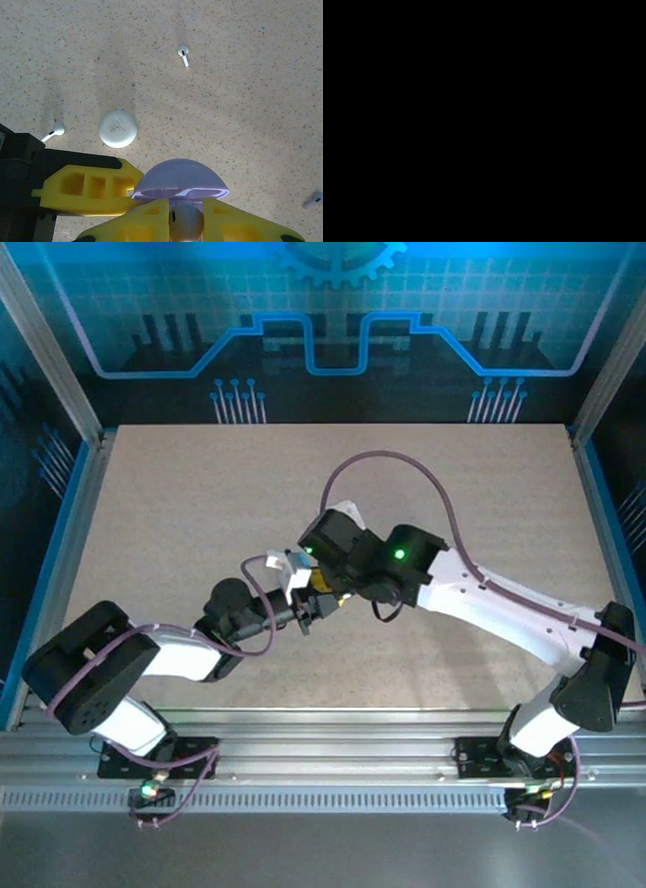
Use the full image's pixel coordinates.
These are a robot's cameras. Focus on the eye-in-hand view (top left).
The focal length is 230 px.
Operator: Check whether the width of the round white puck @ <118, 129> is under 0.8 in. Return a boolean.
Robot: False
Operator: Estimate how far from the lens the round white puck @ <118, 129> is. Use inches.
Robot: About 11.6 in
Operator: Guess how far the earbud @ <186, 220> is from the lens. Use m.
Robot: About 0.085 m
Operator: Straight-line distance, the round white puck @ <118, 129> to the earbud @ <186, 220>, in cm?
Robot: About 22.7 cm
